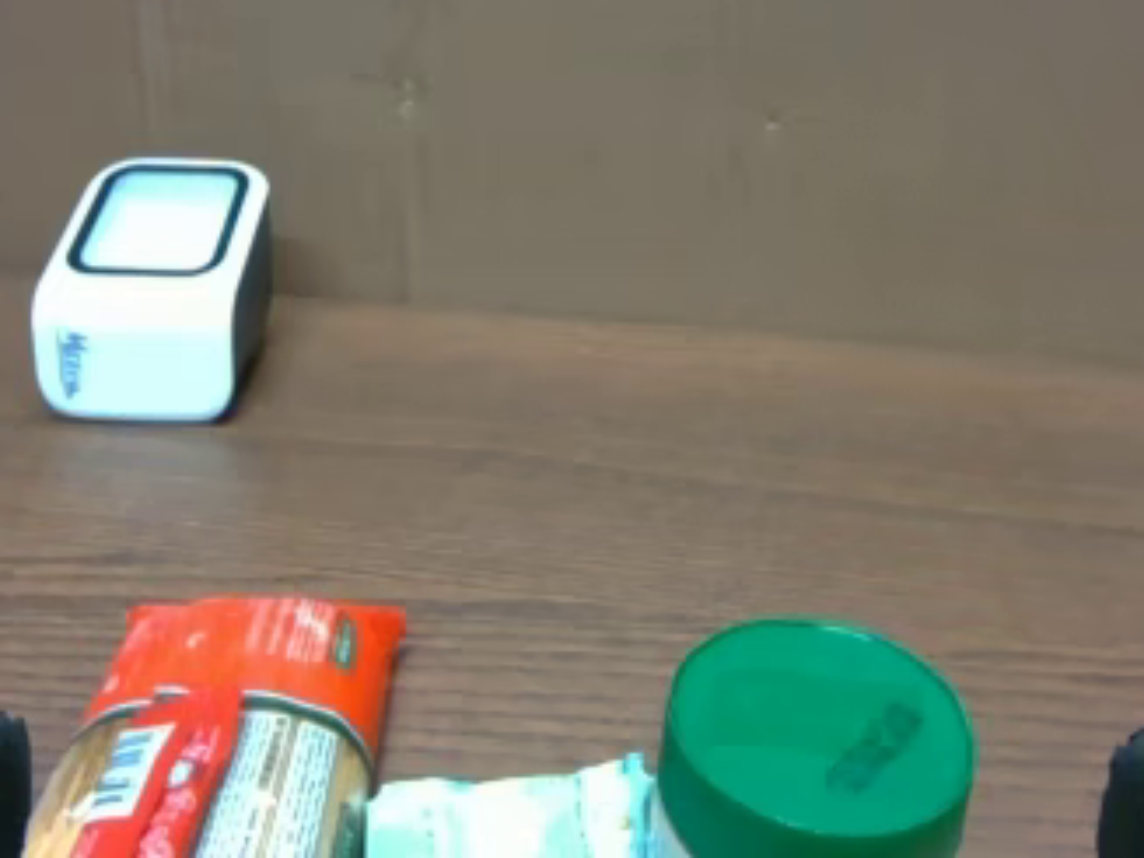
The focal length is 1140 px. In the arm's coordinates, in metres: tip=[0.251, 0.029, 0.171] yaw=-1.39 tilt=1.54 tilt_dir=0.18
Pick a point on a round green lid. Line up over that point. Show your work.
Round green lid: pixel (820, 751)
Spot straight below the gripper: below the image
Error right in the image ~ 0.056 m
Error up in the image ~ 0.104 m
Image right, in the arm's axes = (cos(yaw), sin(yaw)) = (cos(-1.39), sin(-1.39)) = (0.180, -0.984)
Image up, in the arm's axes = (-sin(yaw), cos(yaw)) = (0.984, 0.180)
Move = error right * image right + error up * image up = 0.056 * (0.180, -0.984) + 0.104 * (0.984, 0.180) = (0.112, -0.036) m
Goal = tip + move = (0.251, 0.029) + (0.112, -0.036) = (0.363, -0.007) m
Distance to move = sqrt(0.112**2 + (-0.036)**2) = 0.118 m
Lined up already (within 0.02 m)? 0.118 >= 0.02, so no
